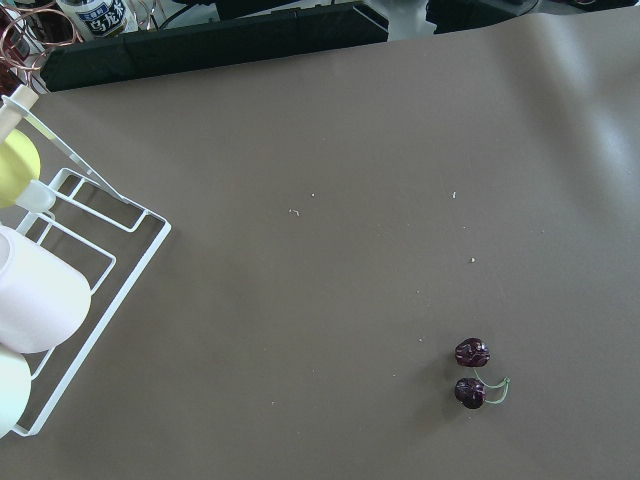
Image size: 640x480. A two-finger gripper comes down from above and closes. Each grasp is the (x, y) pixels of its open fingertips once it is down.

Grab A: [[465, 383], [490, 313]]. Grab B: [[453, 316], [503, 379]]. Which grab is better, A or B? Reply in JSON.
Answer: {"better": "B", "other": "blocked"}

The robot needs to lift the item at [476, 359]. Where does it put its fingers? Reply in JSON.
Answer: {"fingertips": [[438, 366], [499, 347]]}

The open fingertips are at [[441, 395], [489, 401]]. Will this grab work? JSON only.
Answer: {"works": true}

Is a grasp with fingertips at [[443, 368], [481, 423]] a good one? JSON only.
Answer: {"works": true}

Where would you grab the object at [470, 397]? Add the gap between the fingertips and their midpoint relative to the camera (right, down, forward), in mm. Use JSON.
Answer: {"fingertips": [[429, 382], [501, 399]], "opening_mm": 66, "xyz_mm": [130, 133, 418]}

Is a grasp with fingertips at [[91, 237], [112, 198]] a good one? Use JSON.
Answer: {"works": false, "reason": "blocked"}

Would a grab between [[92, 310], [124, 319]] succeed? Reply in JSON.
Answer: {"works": true}

